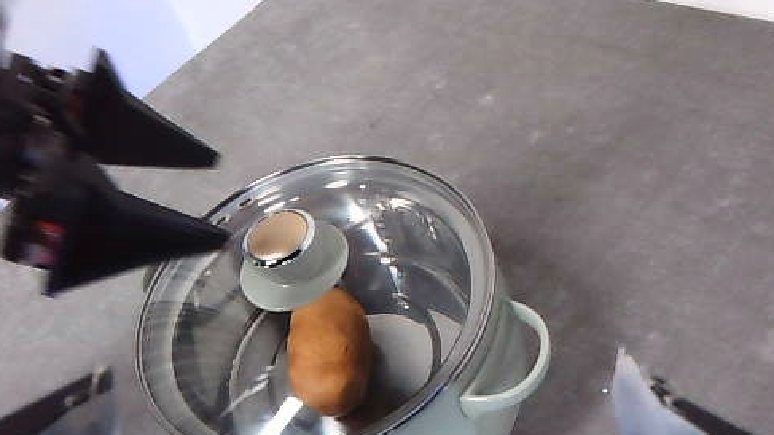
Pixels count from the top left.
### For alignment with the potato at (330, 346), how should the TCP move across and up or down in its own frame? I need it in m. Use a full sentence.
To line the gripper up with the potato at (330, 346) in its own frame, it should move 0.027 metres left and 0.157 metres down.

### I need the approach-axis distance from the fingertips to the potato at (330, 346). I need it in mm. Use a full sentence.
Only counting the approach direction, the potato at (330, 346) is forward of the fingertip plane by 300 millimetres.

